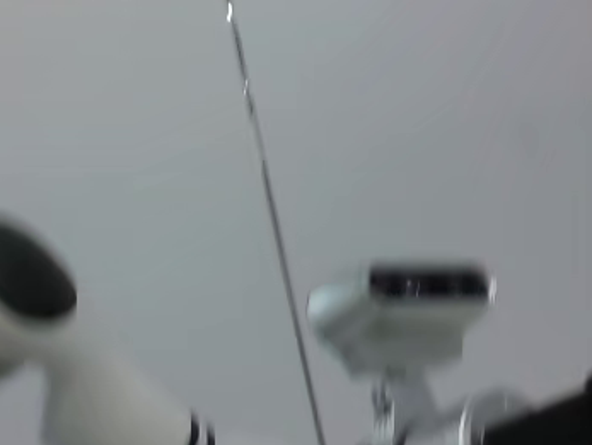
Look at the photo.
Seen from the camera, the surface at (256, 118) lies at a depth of 36 in.
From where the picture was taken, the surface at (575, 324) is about 36 in away.
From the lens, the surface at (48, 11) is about 35 in away.
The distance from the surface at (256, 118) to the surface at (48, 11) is 8 in.
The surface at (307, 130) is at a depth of 36 in.
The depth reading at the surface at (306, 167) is 36 in.
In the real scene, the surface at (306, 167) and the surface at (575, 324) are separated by 11 in, point to point.
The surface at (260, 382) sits 34 in from the camera.
